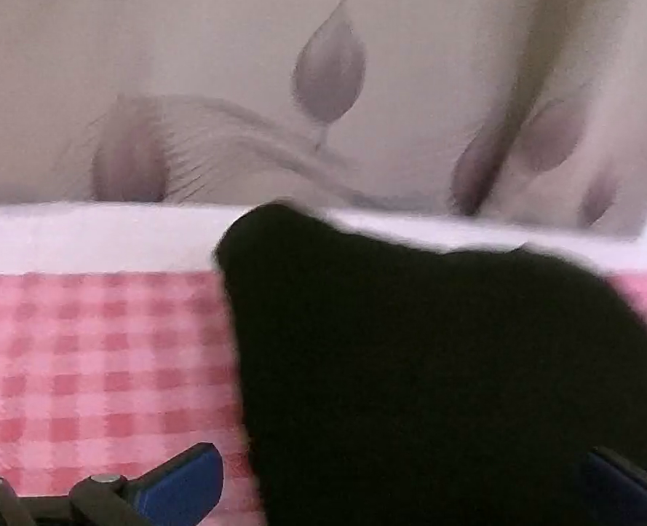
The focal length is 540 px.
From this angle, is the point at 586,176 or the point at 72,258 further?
the point at 586,176

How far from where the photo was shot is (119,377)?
0.24m

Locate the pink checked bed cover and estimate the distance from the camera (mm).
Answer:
(12,374), 222 mm

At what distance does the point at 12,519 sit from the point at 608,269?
50.2 centimetres

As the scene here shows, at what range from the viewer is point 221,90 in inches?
13.83

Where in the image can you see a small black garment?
(441, 388)

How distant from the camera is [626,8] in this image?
1.074 ft

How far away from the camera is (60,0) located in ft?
0.89

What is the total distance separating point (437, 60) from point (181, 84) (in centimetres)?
18.4

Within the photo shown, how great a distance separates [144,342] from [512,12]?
13.56 inches

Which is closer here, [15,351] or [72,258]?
[15,351]

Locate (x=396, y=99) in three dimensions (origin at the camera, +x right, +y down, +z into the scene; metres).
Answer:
(0.051, -0.123, 0.393)

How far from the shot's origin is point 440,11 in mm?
357

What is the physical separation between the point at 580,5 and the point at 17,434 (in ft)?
1.44

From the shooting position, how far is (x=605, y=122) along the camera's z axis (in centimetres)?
42.1

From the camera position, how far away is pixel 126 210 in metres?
0.36

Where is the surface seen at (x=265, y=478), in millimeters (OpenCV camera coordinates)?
(-25, 83, 200)

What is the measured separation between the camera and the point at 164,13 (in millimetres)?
307

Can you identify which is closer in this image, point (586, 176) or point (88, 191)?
point (88, 191)
